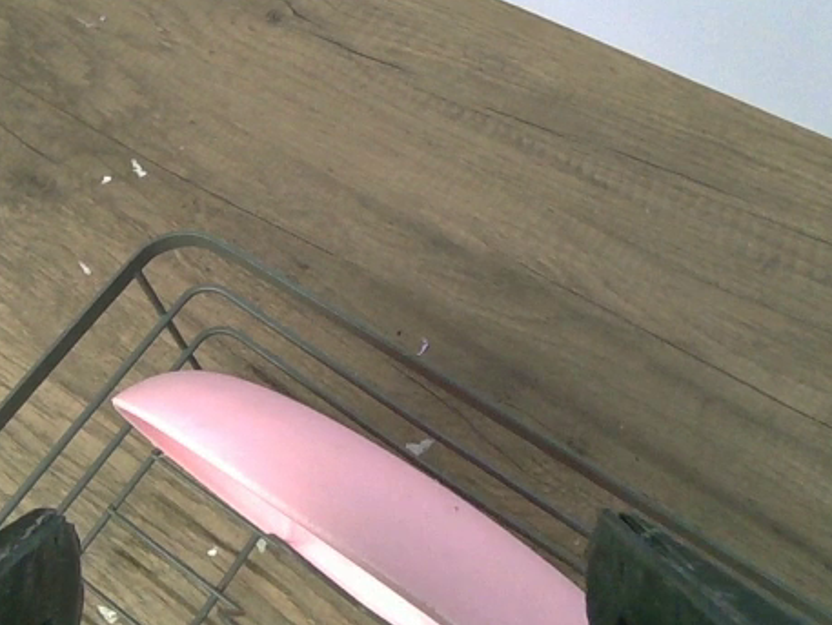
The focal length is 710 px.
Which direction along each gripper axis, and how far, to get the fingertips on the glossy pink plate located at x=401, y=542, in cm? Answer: The fingertips will meet the glossy pink plate located at x=401, y=542 after a gripper-frame move of 1.3 centimetres to the right, 3.0 centimetres down and 3.4 centimetres forward.
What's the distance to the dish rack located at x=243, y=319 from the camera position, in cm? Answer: The dish rack is at a depth of 38.1 centimetres.
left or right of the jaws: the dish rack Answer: Compared with the jaws, the dish rack is off to the left.
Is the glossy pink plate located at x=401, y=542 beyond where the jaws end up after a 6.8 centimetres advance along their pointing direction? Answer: nope
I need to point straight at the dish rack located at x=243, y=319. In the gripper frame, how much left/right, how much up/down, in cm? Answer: To line the gripper up with the dish rack located at x=243, y=319 in its own frame, it should move 4.8 centimetres to the left and 10.1 centimetres down.
